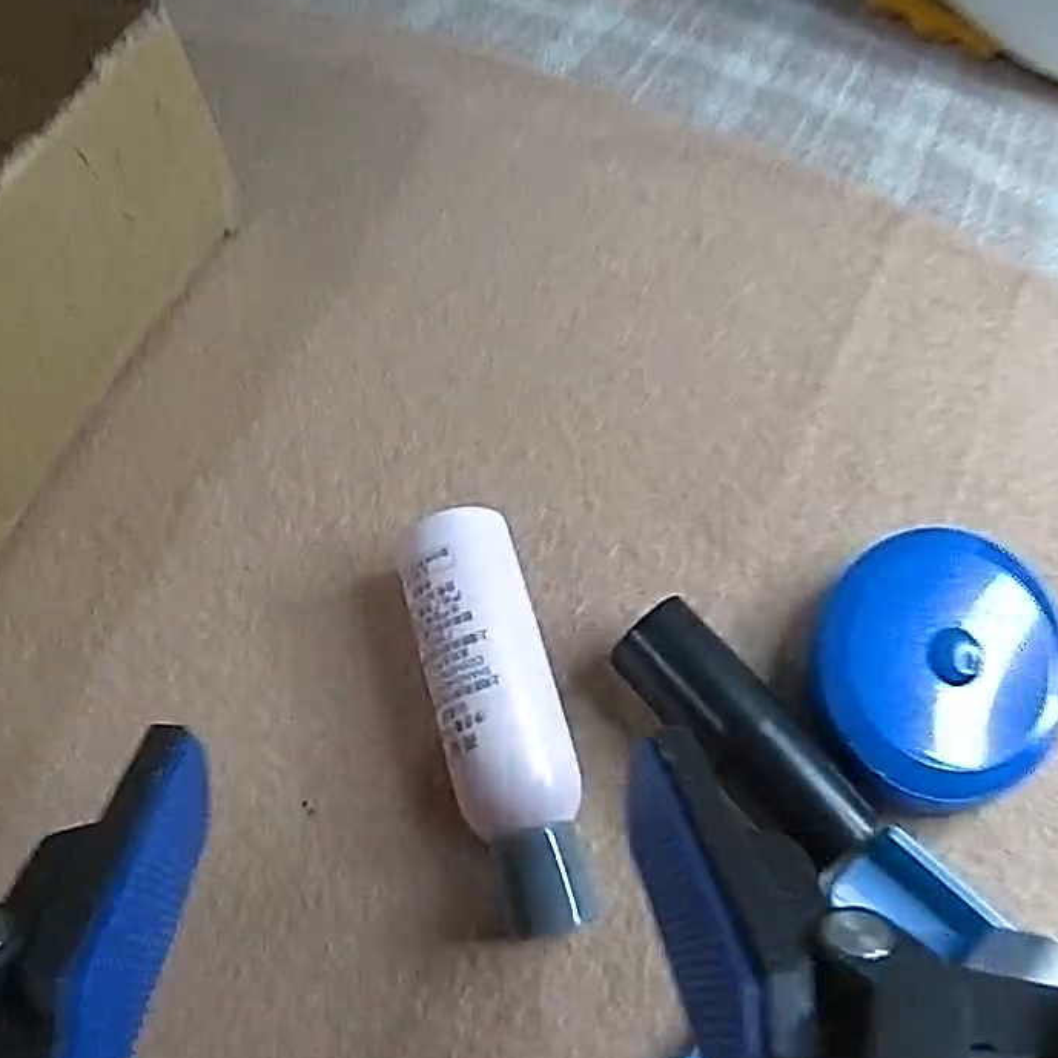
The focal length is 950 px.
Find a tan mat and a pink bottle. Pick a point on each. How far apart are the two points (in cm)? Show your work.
Tan mat: pixel (410, 389), depth ~ 19.5 cm
Pink bottle: pixel (490, 684), depth ~ 14.6 cm
Difference in the image plane ~ 5.3 cm
Depth difference = 19.5 - 14.6 = 4.9 cm
Straight-line distance = sqrt(difference in the image plane**2 + depth difference**2) = sqrt(5.3**2 + 4.9**2) = 7.2 cm
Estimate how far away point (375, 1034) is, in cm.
13.9
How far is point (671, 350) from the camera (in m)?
0.190
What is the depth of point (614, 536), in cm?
17.3
